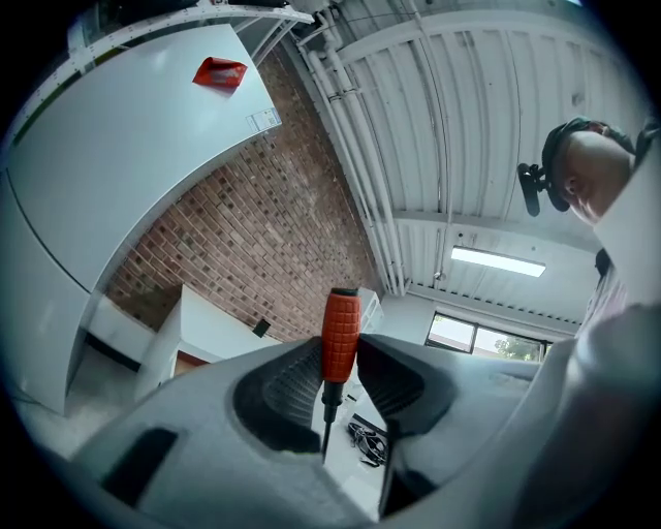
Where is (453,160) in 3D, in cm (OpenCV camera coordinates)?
(119.8, -103.0, 118.5)

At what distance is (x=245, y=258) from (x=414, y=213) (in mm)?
2014

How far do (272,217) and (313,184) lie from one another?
538 millimetres

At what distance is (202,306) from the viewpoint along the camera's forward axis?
2.438 ft

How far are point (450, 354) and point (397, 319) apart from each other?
338.4 centimetres

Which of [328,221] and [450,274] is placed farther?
[450,274]

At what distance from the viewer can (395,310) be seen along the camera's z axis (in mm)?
3140

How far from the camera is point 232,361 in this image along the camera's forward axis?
61 mm

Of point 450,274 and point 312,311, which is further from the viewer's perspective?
point 450,274

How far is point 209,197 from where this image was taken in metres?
0.782

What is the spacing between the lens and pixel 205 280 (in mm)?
855

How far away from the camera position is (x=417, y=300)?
10.130 ft

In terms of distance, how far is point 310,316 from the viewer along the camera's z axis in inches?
67.51

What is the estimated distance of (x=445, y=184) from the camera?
144.0 centimetres

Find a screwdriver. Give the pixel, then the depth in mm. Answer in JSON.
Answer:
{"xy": [339, 337], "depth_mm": 96}

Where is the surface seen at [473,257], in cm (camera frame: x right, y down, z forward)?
(160.1, -5.1, 146.3)

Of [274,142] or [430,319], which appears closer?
[274,142]

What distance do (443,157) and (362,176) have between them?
891mm
